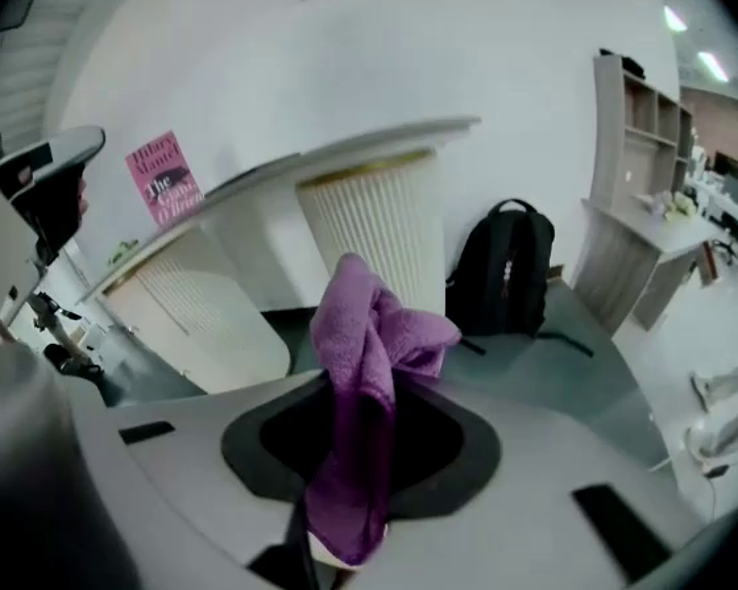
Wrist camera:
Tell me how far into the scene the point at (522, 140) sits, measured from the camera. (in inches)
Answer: 17.3
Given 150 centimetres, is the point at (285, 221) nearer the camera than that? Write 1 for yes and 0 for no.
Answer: 1
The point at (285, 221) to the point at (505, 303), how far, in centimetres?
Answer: 86.2
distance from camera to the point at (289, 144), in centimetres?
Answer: 51.4
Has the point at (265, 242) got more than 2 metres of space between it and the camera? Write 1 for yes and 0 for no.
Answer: 0
